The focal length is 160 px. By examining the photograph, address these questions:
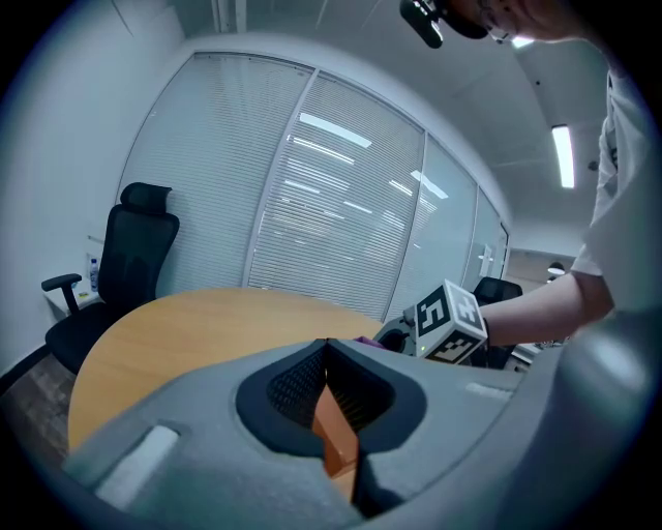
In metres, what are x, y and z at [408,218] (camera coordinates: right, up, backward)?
(0.665, 0.371, -1.215)

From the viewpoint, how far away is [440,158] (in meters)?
1.262

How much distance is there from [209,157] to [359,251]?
1.193m

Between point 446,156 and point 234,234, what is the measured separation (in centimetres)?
217.0

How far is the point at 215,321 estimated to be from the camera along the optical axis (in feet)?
1.334

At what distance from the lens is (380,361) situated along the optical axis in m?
0.073

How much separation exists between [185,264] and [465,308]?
49.72 inches

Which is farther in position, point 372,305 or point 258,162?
point 372,305

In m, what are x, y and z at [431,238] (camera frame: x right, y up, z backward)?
(0.984, 0.233, -1.337)

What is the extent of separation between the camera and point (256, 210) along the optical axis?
880 mm

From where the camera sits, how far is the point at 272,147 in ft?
2.748

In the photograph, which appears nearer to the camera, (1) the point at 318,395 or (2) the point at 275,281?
(1) the point at 318,395

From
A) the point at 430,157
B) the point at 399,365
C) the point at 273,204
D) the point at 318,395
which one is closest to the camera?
the point at 399,365

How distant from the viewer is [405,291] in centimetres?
131.9

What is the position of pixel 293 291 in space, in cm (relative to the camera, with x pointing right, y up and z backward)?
(-24.0, -19.1, -101.4)

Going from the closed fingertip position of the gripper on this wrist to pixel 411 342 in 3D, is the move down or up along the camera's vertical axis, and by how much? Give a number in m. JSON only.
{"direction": "down", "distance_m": 0.068}

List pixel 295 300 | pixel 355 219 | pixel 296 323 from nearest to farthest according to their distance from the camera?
pixel 296 323 → pixel 295 300 → pixel 355 219

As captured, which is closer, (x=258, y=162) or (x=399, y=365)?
(x=399, y=365)

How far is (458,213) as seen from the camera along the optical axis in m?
1.446

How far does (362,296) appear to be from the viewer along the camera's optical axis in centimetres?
118.4

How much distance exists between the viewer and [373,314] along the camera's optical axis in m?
1.248

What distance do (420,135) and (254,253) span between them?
1822mm

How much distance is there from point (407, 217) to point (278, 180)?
1030 mm

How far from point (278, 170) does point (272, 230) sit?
38.3 cm

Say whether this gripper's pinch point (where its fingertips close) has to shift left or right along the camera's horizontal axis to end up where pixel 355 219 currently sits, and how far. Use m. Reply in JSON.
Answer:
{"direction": "right", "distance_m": 0.174}

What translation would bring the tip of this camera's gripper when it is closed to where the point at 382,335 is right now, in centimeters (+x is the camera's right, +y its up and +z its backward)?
(9.0, -8.3, -15.7)

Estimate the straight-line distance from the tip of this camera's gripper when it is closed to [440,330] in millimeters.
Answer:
116
